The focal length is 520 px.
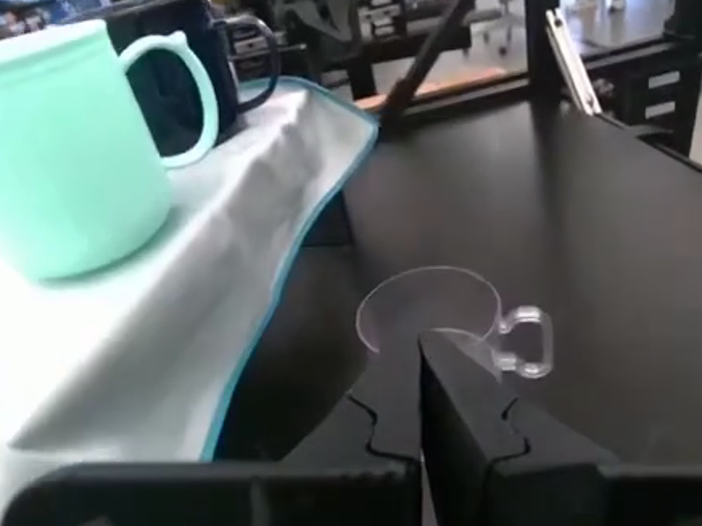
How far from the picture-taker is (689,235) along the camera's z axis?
395 millimetres

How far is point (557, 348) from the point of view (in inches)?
13.06

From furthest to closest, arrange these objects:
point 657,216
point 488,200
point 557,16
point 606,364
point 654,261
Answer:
1. point 557,16
2. point 488,200
3. point 657,216
4. point 654,261
5. point 606,364

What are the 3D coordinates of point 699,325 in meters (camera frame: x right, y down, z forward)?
(0.221, 0.040, 0.320)

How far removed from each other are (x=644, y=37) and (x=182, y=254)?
848 millimetres

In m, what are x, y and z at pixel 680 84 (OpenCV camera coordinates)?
(0.500, -0.272, 0.769)

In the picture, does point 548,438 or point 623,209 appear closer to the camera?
point 548,438

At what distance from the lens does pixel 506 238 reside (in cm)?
45.1

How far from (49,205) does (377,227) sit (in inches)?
13.63

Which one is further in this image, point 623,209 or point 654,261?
point 623,209

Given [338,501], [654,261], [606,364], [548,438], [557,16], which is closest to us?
[338,501]

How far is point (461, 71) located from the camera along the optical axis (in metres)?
0.877

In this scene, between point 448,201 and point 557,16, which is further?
point 557,16

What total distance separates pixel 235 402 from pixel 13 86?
0.241 metres

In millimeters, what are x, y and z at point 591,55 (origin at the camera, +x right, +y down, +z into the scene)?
(370, -319, 785)

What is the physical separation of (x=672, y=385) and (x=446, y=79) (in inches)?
26.74

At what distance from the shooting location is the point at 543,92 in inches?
28.86

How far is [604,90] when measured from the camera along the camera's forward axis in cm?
76.3

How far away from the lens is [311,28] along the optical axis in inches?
18.58

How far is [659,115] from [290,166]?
68.9 cm

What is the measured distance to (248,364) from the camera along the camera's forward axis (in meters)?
0.391

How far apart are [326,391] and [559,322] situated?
0.166 metres

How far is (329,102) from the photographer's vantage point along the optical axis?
413 mm
